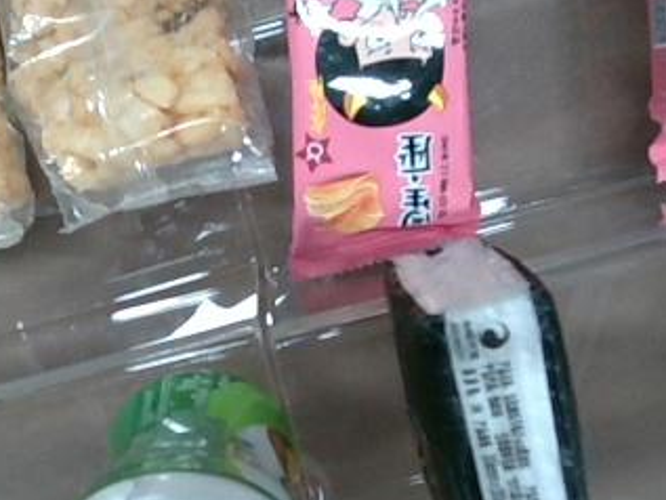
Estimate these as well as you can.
What depth would a depth sensor at the camera report for point column 433, row 116 (inches)? Digits only. 8.8
Tell me the distance between the camera and point column 177, row 78. (in inches) Digits only. 9.0
How far back from the lens is point column 269, row 34 (inches)? Digits only. 10.6
Determine the distance from point column 433, row 116 to point column 269, row 34. (in inches) Digits only. 2.9
How far does point column 183, row 375 lie from the point of view of this shot (inches)? Digits only. 8.1
Point column 219, row 87 is it farther from camera than point column 637, row 469? Reply YES or NO. NO.
Estimate the real-world distance between point column 177, row 78 and point column 219, row 87. (in inches) Digits only. 0.5
